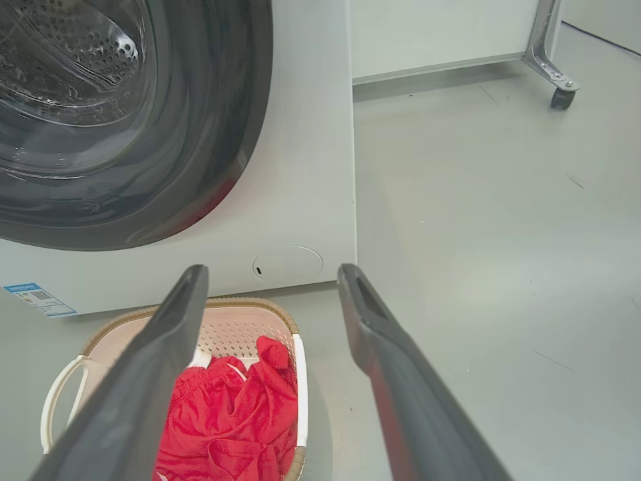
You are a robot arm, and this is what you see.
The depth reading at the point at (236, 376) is 42.6 cm.
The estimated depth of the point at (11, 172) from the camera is 34.1 cm.
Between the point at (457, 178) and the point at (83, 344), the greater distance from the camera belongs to the point at (457, 178).
